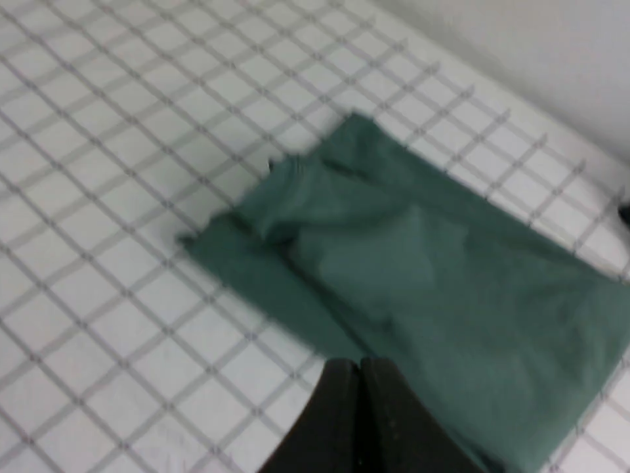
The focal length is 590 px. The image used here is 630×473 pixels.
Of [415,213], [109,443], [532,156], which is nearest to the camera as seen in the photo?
[109,443]

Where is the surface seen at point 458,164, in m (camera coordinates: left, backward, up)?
(-0.142, -0.587, 0.071)

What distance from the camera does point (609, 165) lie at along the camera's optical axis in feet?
1.964

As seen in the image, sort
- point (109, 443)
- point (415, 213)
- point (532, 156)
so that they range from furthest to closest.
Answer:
1. point (532, 156)
2. point (415, 213)
3. point (109, 443)

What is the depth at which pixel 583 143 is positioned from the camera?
2.007 feet

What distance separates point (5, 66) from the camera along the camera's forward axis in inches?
24.84

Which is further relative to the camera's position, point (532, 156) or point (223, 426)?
point (532, 156)

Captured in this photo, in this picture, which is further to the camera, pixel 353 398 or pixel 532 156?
pixel 532 156

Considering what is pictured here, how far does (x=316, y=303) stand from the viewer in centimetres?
43.6

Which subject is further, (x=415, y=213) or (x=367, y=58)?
(x=367, y=58)

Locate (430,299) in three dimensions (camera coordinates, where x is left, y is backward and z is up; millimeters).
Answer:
(-86, -439, -47)

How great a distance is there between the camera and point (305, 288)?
0.441 meters

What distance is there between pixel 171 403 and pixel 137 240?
0.152m

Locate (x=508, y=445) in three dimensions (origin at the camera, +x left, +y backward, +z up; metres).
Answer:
(-0.129, -0.391, -0.140)

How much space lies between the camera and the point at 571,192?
576mm

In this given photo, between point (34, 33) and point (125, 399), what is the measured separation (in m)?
0.430

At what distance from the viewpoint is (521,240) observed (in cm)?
51.7

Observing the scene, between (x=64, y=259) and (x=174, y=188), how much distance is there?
11.3 cm

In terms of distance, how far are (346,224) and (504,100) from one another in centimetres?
27.6

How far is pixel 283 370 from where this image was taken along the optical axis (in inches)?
18.05

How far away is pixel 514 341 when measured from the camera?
442mm

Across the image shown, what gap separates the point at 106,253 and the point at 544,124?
45.2 cm

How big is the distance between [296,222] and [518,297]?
18.6 centimetres
